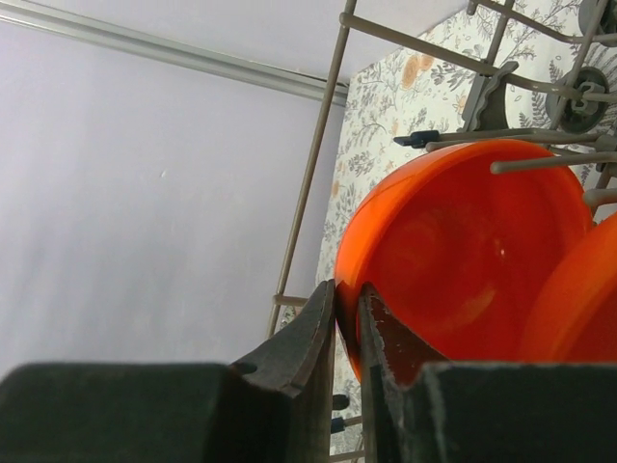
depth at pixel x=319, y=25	50.0 cm.
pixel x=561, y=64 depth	25.8 cm.
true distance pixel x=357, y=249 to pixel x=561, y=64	23.0 cm.
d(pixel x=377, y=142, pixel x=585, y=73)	34.3 cm.
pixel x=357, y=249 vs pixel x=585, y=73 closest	Pixel x=357, y=249.
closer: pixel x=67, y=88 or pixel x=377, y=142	Pixel x=377, y=142.
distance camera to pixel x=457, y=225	16.6 cm.
